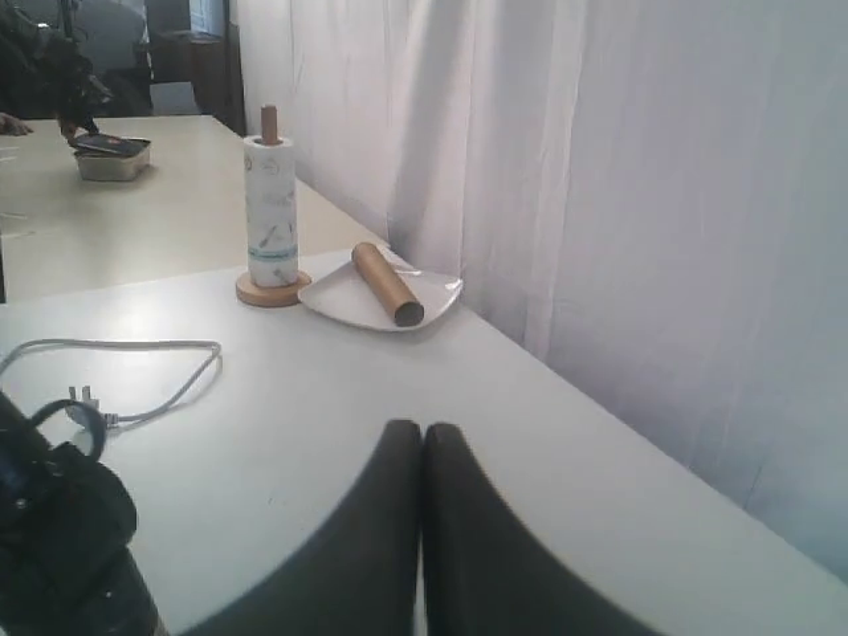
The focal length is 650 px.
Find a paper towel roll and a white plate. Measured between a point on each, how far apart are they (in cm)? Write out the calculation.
Paper towel roll: pixel (272, 213), depth ≈ 100.8 cm
White plate: pixel (347, 305), depth ≈ 106.7 cm
Gap across the image ≈ 18.0 cm
Depth gap = 106.7 - 100.8 = 5.9 cm
Straight-line distance = sqrt(gap across the image^2 + depth gap^2) = sqrt(18.0^2 + 5.9^2) = 18.9 cm
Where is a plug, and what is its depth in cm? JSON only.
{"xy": [109, 419], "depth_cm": 78.0}
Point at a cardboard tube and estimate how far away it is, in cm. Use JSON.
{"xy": [387, 281], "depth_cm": 106.4}
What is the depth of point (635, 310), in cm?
82.9
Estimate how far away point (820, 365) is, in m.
0.637
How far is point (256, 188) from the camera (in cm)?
99.1
